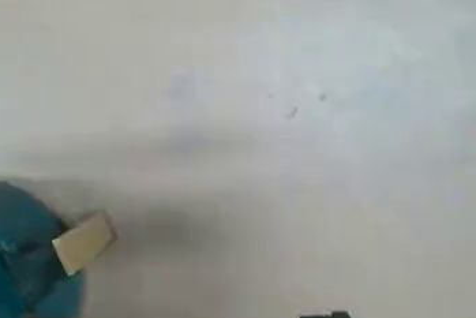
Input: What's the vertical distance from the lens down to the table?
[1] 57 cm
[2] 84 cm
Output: 1
